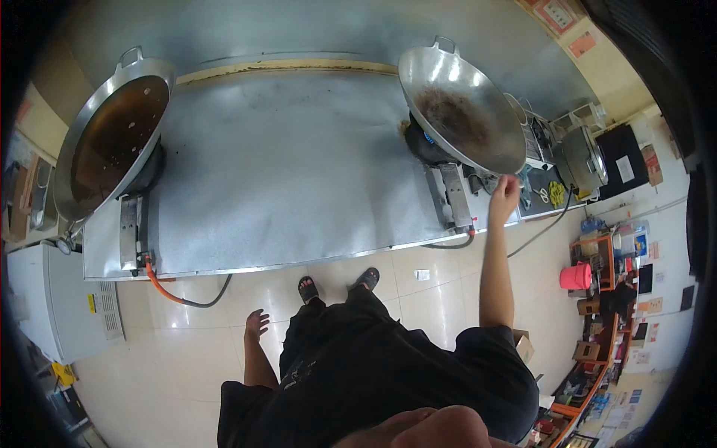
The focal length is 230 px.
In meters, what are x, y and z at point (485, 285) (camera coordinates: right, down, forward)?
(0.289, 0.139, 0.436)

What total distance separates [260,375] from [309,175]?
61.8 centimetres

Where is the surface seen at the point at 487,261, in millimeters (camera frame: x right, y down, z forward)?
(295, 85, 442)

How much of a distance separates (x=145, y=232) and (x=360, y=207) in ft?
2.494

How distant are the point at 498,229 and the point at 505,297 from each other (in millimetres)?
149

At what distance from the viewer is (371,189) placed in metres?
0.786

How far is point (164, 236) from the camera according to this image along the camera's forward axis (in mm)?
561

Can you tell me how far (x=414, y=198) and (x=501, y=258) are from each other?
0.435 metres

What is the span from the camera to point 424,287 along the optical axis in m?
1.678

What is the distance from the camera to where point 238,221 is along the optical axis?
0.641m

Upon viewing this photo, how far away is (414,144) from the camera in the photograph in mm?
867

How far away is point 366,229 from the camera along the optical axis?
29.05 inches

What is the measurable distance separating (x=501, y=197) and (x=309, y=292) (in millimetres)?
1209

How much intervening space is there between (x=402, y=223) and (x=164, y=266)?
811 millimetres

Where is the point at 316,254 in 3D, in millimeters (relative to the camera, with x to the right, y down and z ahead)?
(-111, 97, 678)

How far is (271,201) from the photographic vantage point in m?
0.695

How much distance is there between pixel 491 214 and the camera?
440 mm

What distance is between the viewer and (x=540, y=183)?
107.3cm
